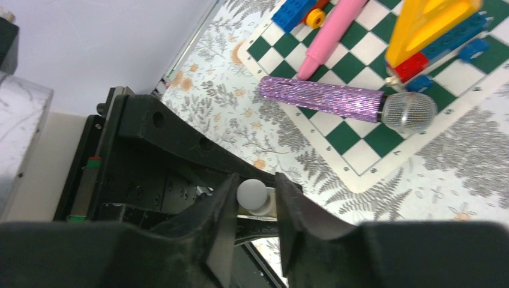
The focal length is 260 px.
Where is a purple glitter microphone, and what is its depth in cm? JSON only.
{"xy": [403, 110], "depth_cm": 29.1}
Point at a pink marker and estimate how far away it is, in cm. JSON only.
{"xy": [345, 12], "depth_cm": 36.5}
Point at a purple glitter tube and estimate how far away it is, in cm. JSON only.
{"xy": [350, 102], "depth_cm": 33.0}
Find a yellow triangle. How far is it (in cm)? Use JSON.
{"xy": [430, 17], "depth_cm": 24.0}
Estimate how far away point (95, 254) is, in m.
0.031
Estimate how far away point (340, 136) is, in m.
0.370
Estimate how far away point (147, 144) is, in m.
0.115
